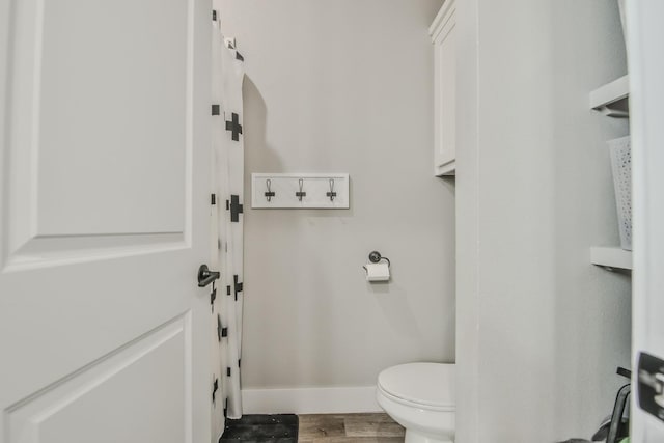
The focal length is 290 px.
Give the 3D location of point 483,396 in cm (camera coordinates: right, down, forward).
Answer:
(39, 45, 74)

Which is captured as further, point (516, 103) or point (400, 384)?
point (400, 384)

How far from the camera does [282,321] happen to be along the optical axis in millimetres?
1692

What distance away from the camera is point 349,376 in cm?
170

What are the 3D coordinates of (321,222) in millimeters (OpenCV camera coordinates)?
(-65, 6, 1715)

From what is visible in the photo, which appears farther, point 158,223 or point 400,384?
point 400,384

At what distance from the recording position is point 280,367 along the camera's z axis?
5.52ft

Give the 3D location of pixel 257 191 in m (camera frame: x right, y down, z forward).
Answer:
(-0.43, -0.18, 1.69)

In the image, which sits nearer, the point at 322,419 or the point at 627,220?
the point at 627,220

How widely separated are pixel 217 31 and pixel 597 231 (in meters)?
1.65

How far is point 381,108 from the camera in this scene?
5.67 feet

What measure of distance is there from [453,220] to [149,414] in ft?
5.37

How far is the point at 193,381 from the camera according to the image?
86 centimetres

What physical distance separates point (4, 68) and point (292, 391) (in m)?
1.76

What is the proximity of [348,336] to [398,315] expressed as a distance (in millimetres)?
326

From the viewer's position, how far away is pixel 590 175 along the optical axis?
76 centimetres

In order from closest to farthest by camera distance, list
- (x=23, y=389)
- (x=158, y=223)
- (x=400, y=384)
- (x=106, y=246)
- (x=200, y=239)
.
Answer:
(x=23, y=389)
(x=106, y=246)
(x=158, y=223)
(x=200, y=239)
(x=400, y=384)

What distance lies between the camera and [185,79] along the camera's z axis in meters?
0.83

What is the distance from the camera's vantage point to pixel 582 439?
2.43ft

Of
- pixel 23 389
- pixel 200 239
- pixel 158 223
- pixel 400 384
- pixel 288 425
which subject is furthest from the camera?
pixel 288 425

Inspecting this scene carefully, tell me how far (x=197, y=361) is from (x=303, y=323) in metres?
0.86

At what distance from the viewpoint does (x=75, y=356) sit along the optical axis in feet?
1.63

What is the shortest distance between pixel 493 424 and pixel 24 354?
0.97 metres
